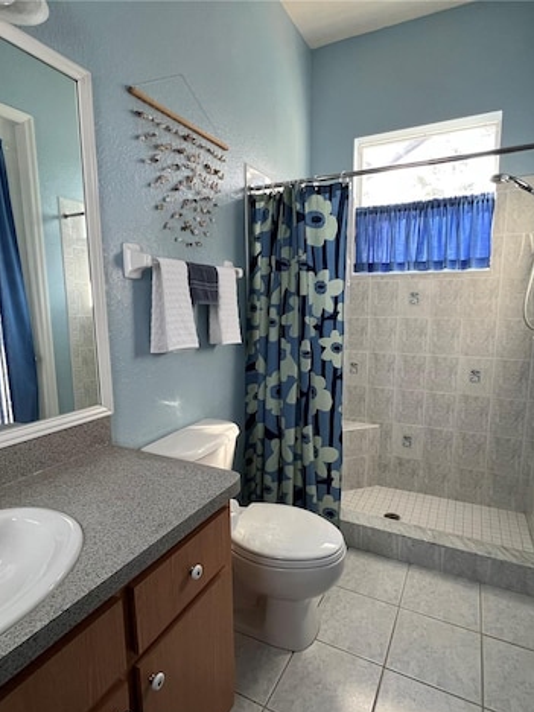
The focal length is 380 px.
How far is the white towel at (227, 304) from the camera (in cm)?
171.1
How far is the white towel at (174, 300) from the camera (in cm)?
142.3
